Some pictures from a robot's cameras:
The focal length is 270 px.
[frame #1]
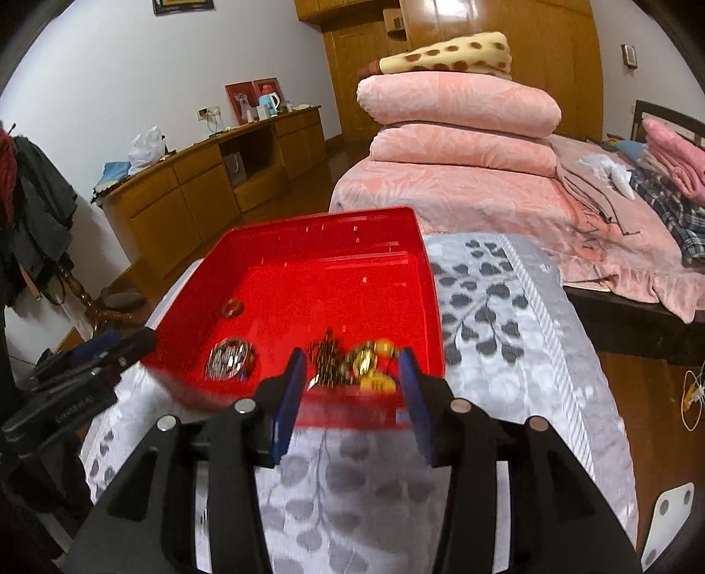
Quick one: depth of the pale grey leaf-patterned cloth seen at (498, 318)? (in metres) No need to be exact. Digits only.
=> 0.24
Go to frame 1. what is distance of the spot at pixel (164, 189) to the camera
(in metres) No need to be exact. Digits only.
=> 1.20
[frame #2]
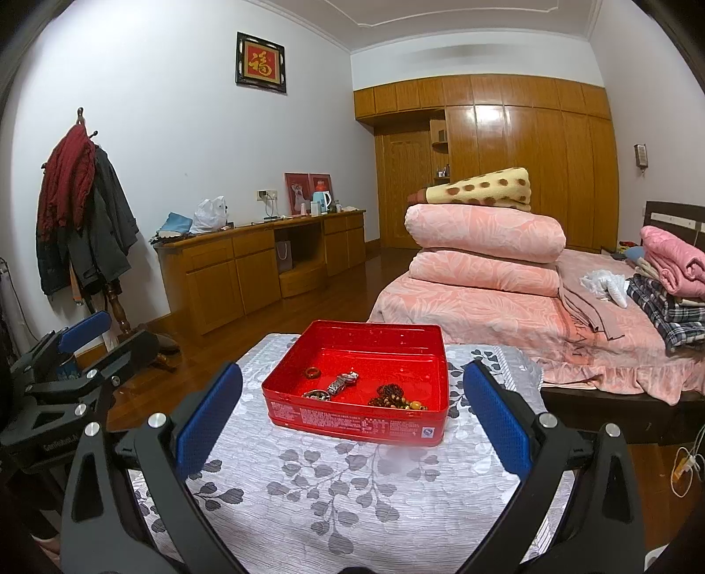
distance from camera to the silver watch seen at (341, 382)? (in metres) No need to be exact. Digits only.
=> 0.43
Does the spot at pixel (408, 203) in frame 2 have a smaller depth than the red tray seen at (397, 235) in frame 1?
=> No
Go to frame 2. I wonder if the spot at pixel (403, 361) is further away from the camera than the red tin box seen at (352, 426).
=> Yes
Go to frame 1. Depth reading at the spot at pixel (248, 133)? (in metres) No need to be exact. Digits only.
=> 1.83
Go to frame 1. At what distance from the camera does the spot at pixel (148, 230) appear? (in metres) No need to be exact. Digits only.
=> 1.17
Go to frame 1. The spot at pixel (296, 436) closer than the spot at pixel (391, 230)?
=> Yes
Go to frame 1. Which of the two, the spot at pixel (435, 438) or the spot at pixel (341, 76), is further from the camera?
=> spot at pixel (341, 76)
